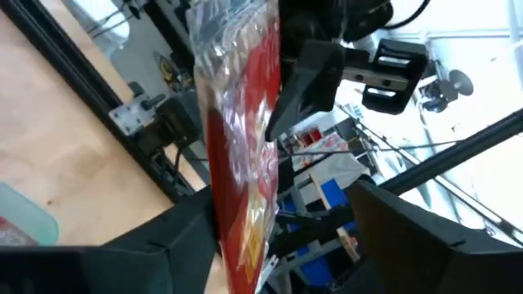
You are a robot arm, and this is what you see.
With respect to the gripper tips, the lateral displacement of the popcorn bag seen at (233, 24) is 2.1 centimeters to the left.
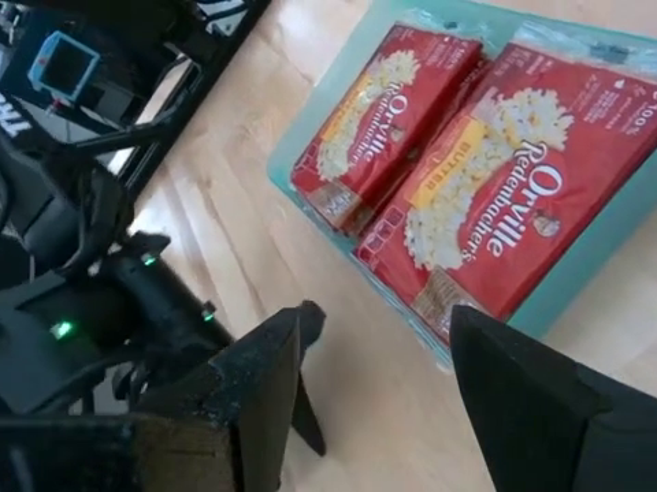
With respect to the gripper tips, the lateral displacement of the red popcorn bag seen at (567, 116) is 10.9 centimeters to the right.
